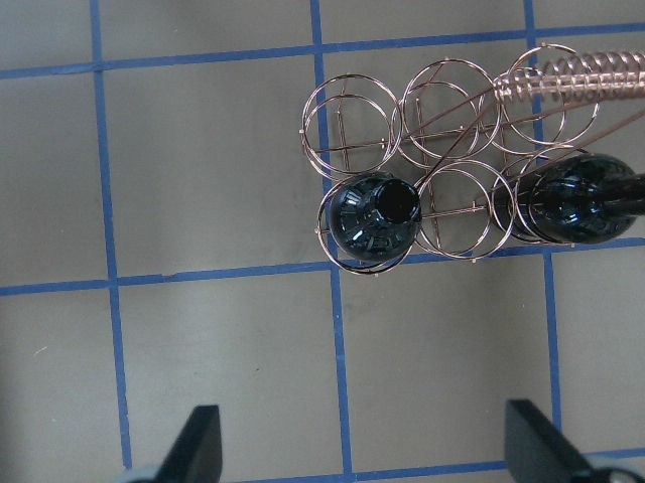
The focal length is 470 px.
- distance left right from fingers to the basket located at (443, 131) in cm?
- right 11.9 cm
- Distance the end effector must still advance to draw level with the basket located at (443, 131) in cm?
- 37.0 cm
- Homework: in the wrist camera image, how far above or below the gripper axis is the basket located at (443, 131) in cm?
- up 14.7 cm
